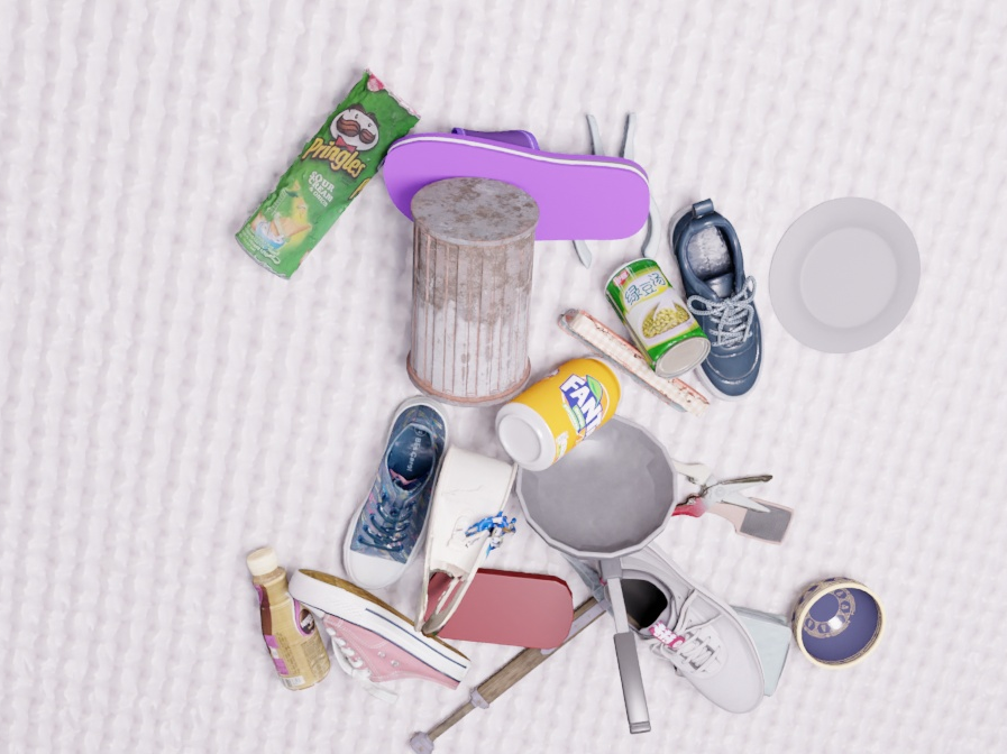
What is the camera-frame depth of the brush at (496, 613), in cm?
120.0
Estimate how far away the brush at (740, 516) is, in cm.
123.1
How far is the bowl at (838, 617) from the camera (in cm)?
125.5
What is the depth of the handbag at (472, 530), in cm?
108.7
